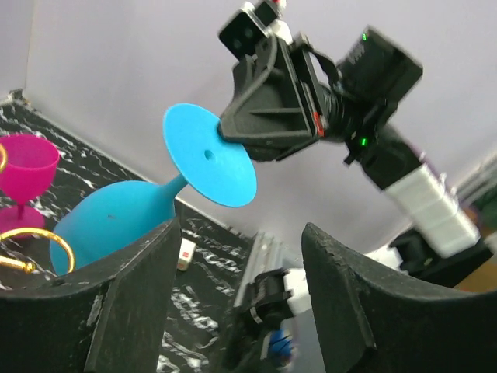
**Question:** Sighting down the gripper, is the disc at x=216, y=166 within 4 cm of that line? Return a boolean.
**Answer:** True

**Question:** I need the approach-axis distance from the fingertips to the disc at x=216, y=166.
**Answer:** About 1.9 in

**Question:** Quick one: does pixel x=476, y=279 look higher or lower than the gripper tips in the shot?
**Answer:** Lower

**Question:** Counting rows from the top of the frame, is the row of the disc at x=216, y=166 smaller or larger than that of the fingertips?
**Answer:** Smaller

